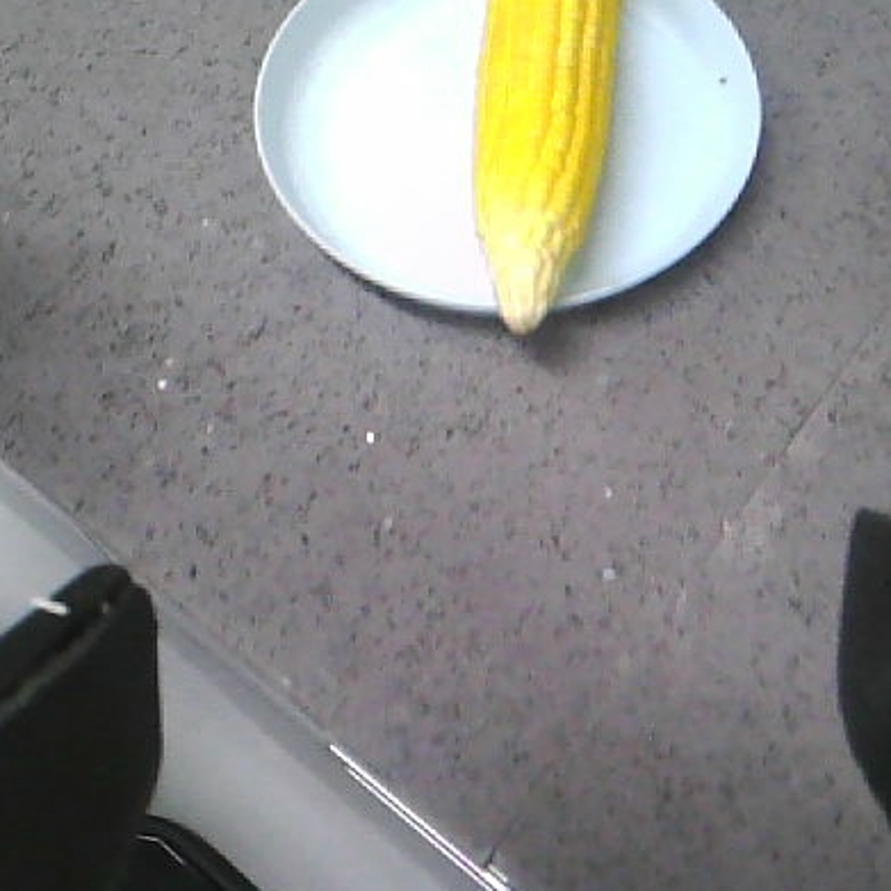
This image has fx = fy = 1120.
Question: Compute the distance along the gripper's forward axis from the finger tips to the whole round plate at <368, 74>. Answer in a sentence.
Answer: The forward offset of the whole round plate at <368, 74> from the gripper's fingertips along the gripper's axis is 345 mm.

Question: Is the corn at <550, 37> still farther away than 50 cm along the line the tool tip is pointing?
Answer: No

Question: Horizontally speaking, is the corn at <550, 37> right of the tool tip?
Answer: Yes

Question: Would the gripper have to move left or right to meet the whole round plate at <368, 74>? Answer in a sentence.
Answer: Relative to my fingers, the whole round plate at <368, 74> is on my left.

